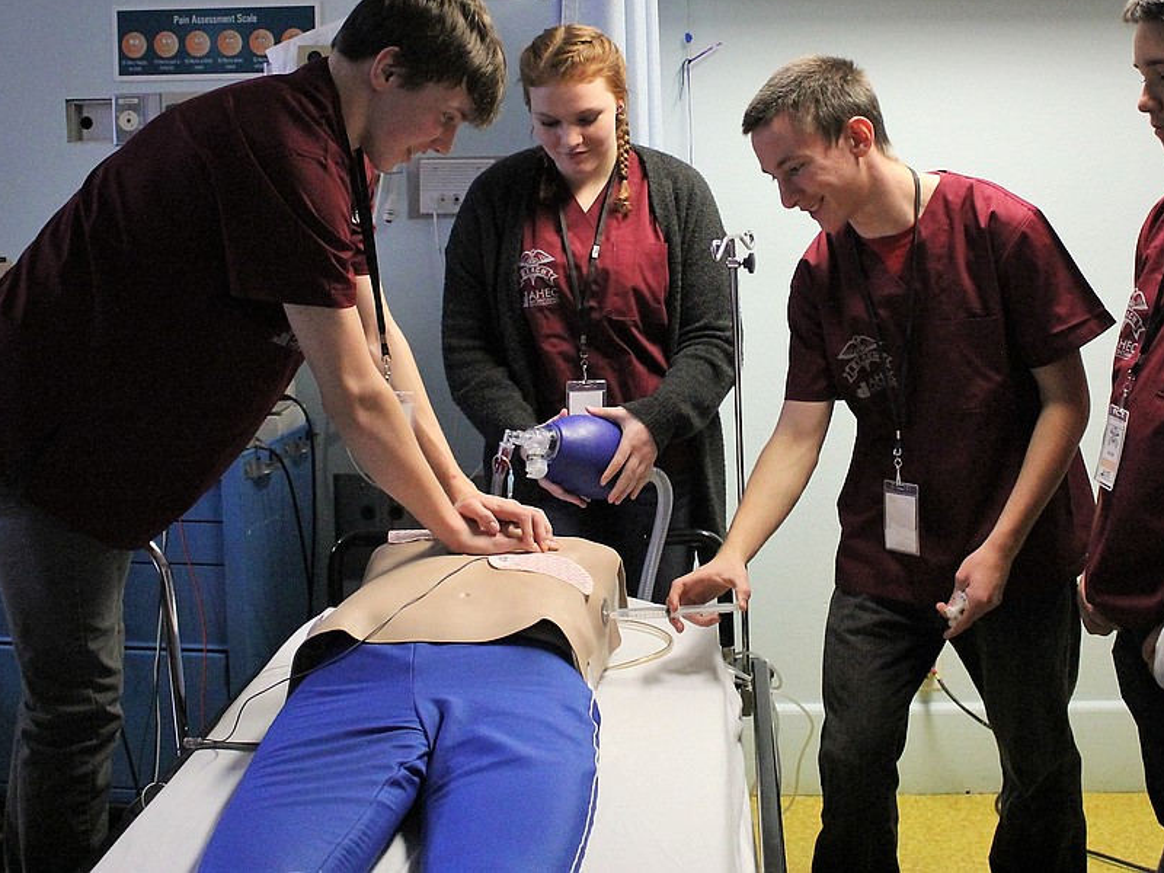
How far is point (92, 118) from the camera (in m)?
3.068
